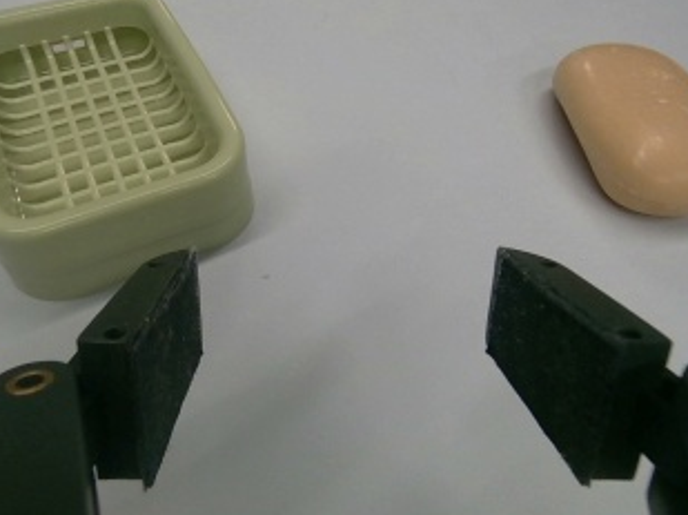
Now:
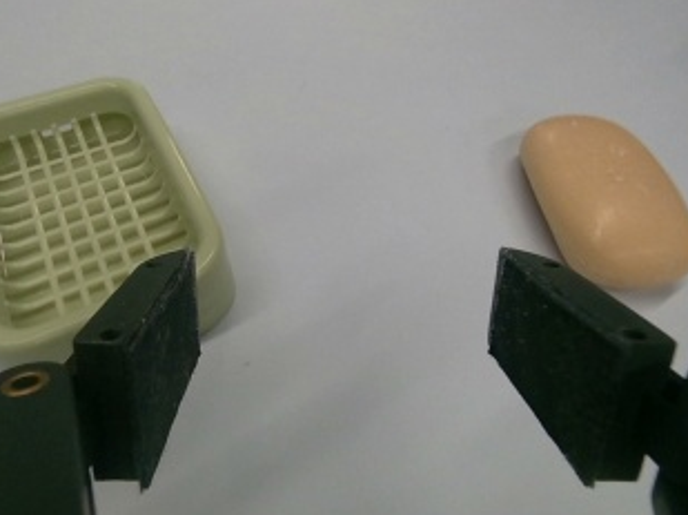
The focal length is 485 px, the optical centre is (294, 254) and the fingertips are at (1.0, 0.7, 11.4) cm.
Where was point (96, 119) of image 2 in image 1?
[110, 33]
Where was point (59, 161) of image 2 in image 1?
[71, 72]
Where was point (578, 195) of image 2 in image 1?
[618, 119]
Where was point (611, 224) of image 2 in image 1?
[653, 146]
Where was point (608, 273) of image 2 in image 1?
[649, 195]
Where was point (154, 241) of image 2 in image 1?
[171, 154]
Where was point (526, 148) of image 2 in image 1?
[560, 78]
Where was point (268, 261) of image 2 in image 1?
[288, 180]
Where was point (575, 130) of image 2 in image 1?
[614, 56]
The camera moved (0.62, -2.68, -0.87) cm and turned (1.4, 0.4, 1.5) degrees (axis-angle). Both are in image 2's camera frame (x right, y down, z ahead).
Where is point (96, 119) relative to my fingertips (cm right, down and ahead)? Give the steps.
In image 1: (110, 33)
Lens distortion: small
Without the rotation = (110, 33) rotated by (-1.4, -0.4, -1.5) degrees = (103, 51)
Disparity in y = 51 - 119 = -68 px
Pixels from centre = 51 - 254 = -203 px
Depth = (focal length * move down - pixels from centre * move ahead) / disparity = (485 * (-2.68) - (-203) * (-0.87)) / (-68) = (-1299.8 - 176.61) / (-68) = -1476.41 / (-68) = 21.7 cm
Right of the camera = (x - centre x) * depth / focal length = (96 - 294) * 21.7 / 485 = -8.9 cm
Down from the camera = (y - centre y) * depth / focal length = (119 - 254) * 21.7 / 485 = -6.0 cm
Offset = (right, down, depth) - fingertips = (-8.9, -6.0, 21.7) - (1.0, 0.7, 11.4) = (-9.9, -6.7, 10.3) cm
Would the fingertips close on that exact spot? no
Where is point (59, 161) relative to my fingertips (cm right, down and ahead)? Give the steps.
In image 1: (71, 72)
Lens distortion: small
Without the rotation = (71, 72) rotated by (-1.4, -0.4, -1.5) degrees = (64, 91)
Disparity in y = 91 - 161 = -70 px
Pixels from centre = 91 - 254 = -163 px
Depth = (focal length * move down - pixels from centre * move ahead) / disparity = (485 * (-2.68) - (-163) * (-0.87)) / (-70) = (-1299.8 - 141.81) / (-70) = -1441.61 / (-70) = 20.6 cm
Right of the camera = (x - centre x) * depth / focal length = (59 - 294) * 20.6 / 485 = -10.0 cm
Down from the camera = (y - centre y) * depth / focal length = (161 - 254) * 20.6 / 485 = -4.0 cm
Offset = (right, down, depth) - fingertips = (-10.0, -4.0, 20.6) - (1.0, 0.7, 11.4) = (-11.0, -4.7, 9.2) cm
Would the fingertips close on that exact spot? no
